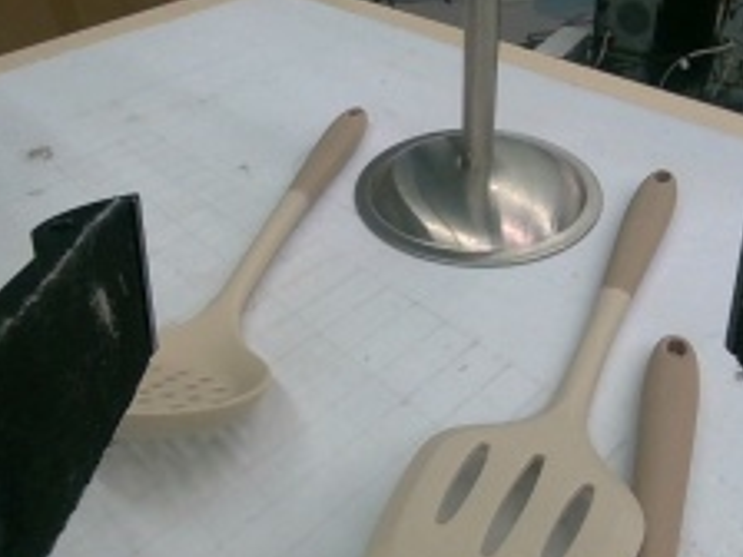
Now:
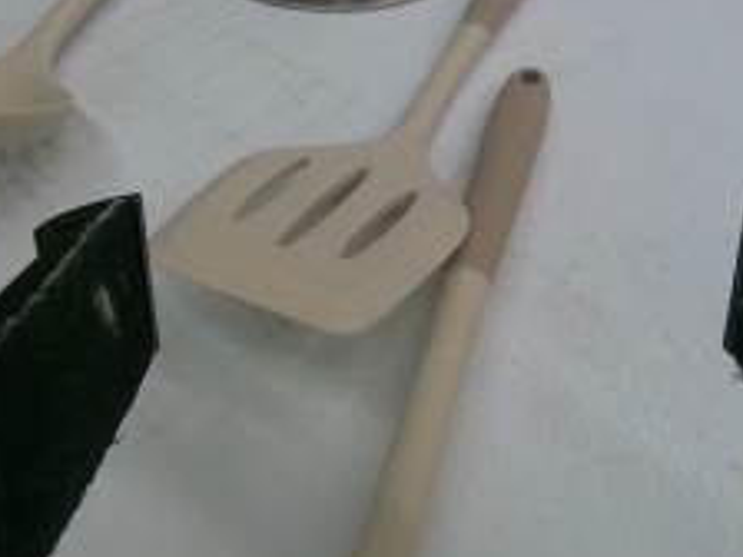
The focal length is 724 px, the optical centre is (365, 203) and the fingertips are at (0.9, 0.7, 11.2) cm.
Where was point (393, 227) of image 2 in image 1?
[579, 531]
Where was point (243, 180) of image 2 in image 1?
[437, 473]
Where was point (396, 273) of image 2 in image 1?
out of view
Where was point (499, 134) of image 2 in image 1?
[656, 411]
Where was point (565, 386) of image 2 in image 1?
out of view
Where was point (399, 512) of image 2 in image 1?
out of view
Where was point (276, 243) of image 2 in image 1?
[481, 553]
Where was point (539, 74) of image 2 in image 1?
[684, 344]
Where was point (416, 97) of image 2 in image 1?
[569, 366]
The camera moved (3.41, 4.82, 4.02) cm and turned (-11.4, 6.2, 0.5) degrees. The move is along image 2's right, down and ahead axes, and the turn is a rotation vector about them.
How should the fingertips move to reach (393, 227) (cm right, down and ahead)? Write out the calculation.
In image 1: (579, 531)
Lens distortion: small
Without the rotation = (579, 531) rotated by (11.4, -6.2, -0.5) degrees = (487, 363)
Disparity in y = 363 - 227 = 136 px
Pixels from centre = 363 - 203 = 160 px
Depth = (focal length * move down - pixels from centre * move ahead) / disparity = (724 * 4.82 - 160 * 4.02) / 136 = (3489.68 - 643.2) / 136 = 2846.48 / 136 = 20.9 cm
Right of the camera = (x - centre x) * depth / focal length = (393 - 365) * 20.9 / 724 = 0.8 cm
Down from the camera = (y - centre y) * depth / focal length = (227 - 203) * 20.9 / 724 = 0.7 cm
Offset = (right, down, depth) - fingertips = (0.8, 0.7, 20.9) - (0.9, 0.7, 11.2) = (-0.1, 0.0, 9.7) cm
If I closed now, would that point be between the fingertips? no
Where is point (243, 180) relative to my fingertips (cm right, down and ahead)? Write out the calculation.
In image 1: (437, 473)
Lens distortion: small
Without the rotation = (437, 473) rotated by (11.4, -6.2, -0.5) degrees = (358, 317)
Disparity in y = 317 - 180 = 137 px
Pixels from centre = 317 - 203 = 114 px
Depth = (focal length * move down - pixels from centre * move ahead) / disparity = (724 * 4.82 - 114 * 4.02) / 137 = (3489.68 - 458.28) / 137 = 3031.4 / 137 = 22.1 cm
Right of the camera = (x - centre x) * depth / focal length = (243 - 365) * 22.1 / 724 = -3.7 cm
Down from the camera = (y - centre y) * depth / focal length = (180 - 203) * 22.1 / 724 = -0.7 cm
Offset = (right, down, depth) - fingertips = (-3.7, -0.7, 22.1) - (0.9, 0.7, 11.2) = (-4.6, -1.4, 10.9) cm
If I closed now, would that point be between the fingertips? no
